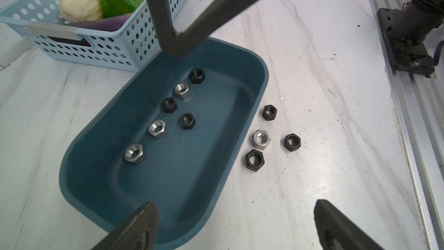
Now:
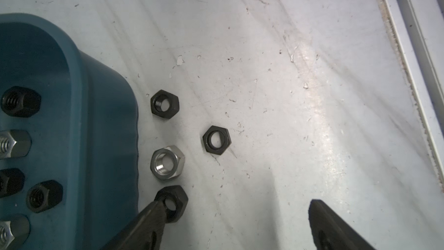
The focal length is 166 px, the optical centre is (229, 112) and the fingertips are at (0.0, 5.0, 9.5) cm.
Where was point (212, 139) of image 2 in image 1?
[289, 140]
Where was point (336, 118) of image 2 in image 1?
[362, 167]
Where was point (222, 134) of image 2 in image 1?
[297, 140]
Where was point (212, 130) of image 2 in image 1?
[292, 135]
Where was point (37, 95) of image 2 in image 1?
[204, 77]
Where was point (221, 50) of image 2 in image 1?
[305, 104]
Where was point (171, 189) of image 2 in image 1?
[259, 152]
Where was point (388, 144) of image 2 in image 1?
[392, 196]
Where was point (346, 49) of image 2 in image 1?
[375, 136]
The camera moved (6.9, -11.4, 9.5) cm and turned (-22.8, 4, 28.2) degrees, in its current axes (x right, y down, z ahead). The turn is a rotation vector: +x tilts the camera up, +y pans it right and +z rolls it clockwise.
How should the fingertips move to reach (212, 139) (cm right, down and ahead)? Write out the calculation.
In image 1: (289, 140)
Lens distortion: small
With the camera's turn undone = (289, 140) rotated by (22.8, -4, -28.2) degrees = (269, 46)
Disparity in y = 46 - 139 = -93 px
Pixels from centre = 46 - 112 = -66 px
Depth = (focal length × move down - pixels from centre × move ahead) / disparity = (166 × (-11.4) - (-66) × 9.5) / (-93) = (-1892.4 - (-627)) / (-93) = -1265.4 / (-93) = 13.6 cm
Right of the camera = (x - centre x) × depth / focal length = (212 - 229) × 13.6 / 166 = -1.4 cm
Down from the camera = (y - centre y) × depth / focal length = (139 - 112) × 13.6 / 166 = 2.2 cm
From the fingertips = (right, down, depth) - fingertips = (-1.4, 2.2, 13.6) - (0.0, 5.0, 9.5) = (-1.4, -2.8, 4.1) cm
Between the fingers? no
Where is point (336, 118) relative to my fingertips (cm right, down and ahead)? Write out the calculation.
In image 1: (362, 167)
Lens distortion: small
With the camera's turn undone = (362, 167) rotated by (22.8, -4, -28.2) degrees = (341, 36)
Disparity in y = 36 - 118 = -82 px
Pixels from centre = 36 - 112 = -76 px
Depth = (focal length × move down - pixels from centre × move ahead) / disparity = (166 × (-11.4) - (-76) × 9.5) / (-82) = (-1892.4 - (-722)) / (-82) = -1170.4 / (-82) = 14.3 cm
Right of the camera = (x - centre x) × depth / focal length = (336 - 229) × 14.3 / 166 = 9.2 cm
Down from the camera = (y - centre y) × depth / focal length = (118 - 112) × 14.3 / 166 = 0.5 cm
From the fingertips = (right, down, depth) - fingertips = (9.2, 0.5, 14.3) - (0.0, 5.0, 9.5) = (9.2, -4.5, 4.8) cm
Between the fingers? no
